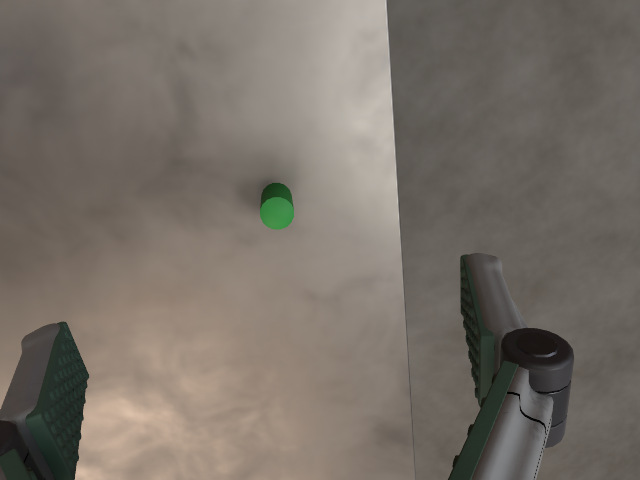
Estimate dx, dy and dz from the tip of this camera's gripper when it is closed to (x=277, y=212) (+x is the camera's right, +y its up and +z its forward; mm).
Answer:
(-7, 43, 89)

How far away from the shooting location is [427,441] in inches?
58.34

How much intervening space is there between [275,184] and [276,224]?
1.39 inches

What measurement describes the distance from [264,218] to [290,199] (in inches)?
0.80

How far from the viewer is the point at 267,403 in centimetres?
34.0

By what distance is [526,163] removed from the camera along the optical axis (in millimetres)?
1139

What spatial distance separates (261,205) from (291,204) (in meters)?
0.018

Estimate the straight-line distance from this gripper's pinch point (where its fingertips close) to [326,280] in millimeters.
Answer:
151

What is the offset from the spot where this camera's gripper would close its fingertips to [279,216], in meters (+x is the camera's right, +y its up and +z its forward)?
(-0.006, 0.041, 0.090)

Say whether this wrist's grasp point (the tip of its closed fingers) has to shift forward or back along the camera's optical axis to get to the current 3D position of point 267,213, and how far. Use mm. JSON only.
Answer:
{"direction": "forward", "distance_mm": 89}

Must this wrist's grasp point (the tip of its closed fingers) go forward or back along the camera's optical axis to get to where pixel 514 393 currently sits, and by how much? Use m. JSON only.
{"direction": "back", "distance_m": 0.064}

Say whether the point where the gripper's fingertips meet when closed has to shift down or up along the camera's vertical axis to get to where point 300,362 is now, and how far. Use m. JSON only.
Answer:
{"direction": "down", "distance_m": 0.067}

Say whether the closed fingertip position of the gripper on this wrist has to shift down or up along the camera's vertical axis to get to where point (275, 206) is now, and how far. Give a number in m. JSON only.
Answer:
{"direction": "up", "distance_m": 0.047}

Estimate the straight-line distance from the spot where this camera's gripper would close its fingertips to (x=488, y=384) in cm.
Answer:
7.5

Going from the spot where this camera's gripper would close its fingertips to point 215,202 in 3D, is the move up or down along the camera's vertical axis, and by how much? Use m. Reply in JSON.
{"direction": "up", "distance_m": 0.052}

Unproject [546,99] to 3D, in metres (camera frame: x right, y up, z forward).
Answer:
(0.577, 0.358, 1.081)

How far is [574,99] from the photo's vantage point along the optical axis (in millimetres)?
1089

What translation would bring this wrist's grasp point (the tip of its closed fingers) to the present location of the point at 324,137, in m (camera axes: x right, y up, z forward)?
(0.020, 0.092, 0.112)

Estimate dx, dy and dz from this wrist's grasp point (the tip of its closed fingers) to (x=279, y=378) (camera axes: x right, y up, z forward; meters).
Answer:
(-0.015, -0.081, 0.177)

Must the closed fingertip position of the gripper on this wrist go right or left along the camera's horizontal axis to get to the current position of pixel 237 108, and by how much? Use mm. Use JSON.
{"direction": "left", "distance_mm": 33}
